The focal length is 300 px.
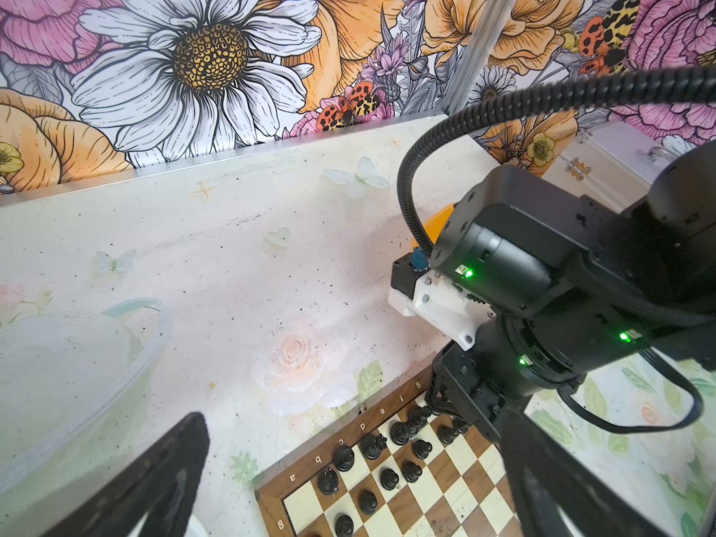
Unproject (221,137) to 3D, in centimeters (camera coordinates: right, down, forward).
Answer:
(-23.2, -20.9, 50.6)

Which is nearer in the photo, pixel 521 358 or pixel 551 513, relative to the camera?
pixel 551 513

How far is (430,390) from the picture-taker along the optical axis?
30.6 centimetres

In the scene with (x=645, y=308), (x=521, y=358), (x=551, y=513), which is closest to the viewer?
(x=551, y=513)

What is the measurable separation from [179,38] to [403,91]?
446mm

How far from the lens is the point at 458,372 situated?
23.0cm

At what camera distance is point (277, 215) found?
1.484 ft

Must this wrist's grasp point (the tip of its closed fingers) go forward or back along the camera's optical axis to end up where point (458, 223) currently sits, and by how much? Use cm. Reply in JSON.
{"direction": "forward", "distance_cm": 8.0}

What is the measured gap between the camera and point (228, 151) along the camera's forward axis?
20.38 inches

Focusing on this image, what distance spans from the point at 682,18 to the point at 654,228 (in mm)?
549

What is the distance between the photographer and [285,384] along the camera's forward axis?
0.330 metres

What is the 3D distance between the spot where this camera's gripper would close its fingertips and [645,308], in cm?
13.8

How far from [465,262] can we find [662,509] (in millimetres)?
420

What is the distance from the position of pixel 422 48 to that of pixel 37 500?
79.4 centimetres

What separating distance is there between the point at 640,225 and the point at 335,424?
0.293 metres

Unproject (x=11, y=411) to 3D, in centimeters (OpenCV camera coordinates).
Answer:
(-30.8, 11.9, 27.0)

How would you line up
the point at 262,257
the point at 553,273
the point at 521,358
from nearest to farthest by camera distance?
the point at 553,273
the point at 521,358
the point at 262,257

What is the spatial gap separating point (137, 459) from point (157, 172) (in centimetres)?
48.0

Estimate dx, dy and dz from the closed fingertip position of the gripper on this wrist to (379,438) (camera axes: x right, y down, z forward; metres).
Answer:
(0.022, 0.108, 0.207)

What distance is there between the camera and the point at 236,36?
406mm

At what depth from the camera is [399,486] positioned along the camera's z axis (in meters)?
0.291

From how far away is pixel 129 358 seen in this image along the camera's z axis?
31.2cm

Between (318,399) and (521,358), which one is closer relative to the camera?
(521,358)

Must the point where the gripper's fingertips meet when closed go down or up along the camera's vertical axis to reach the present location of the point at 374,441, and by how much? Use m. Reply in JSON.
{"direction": "down", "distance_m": 0.107}

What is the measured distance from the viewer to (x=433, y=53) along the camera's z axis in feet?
2.062

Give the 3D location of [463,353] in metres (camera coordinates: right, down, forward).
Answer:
(0.082, 0.062, 0.240)

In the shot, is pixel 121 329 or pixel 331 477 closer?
pixel 331 477
